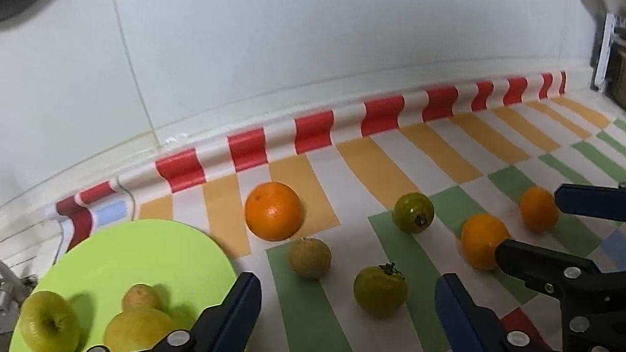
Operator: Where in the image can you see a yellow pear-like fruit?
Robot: <137, 332>
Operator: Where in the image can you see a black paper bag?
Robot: black paper bag not visible
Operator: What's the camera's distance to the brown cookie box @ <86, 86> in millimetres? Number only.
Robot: no brown cookie box in view
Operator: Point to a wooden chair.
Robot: wooden chair not found
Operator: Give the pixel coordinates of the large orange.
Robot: <272, 210>
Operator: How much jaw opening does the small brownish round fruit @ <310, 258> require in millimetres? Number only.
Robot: 27
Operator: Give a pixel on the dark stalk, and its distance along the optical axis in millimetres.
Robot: <389, 269>, 166 mm
